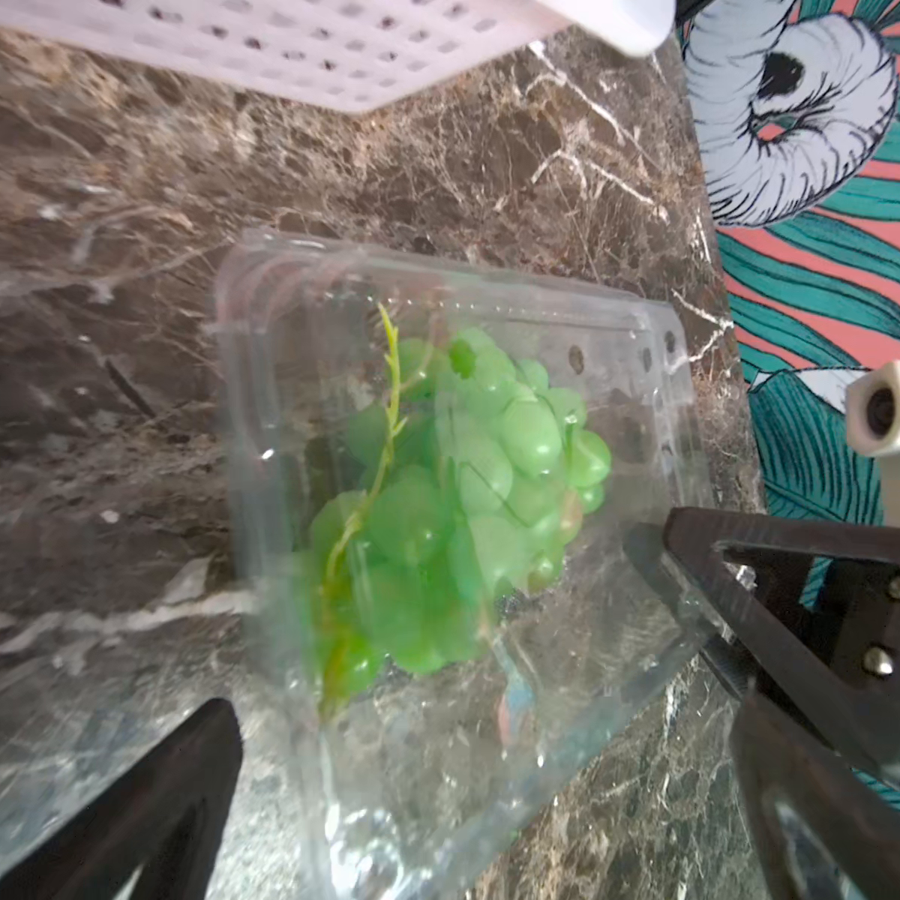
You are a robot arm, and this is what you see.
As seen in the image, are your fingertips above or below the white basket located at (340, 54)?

Below.

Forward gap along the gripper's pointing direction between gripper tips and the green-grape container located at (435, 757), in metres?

0.049 metres.

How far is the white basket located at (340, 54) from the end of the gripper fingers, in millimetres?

162 millimetres.

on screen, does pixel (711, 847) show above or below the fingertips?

Below.

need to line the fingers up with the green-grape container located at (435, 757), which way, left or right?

Left.

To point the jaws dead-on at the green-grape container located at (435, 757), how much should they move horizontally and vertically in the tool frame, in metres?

Left: 0.016 metres, then down: 0.087 metres.

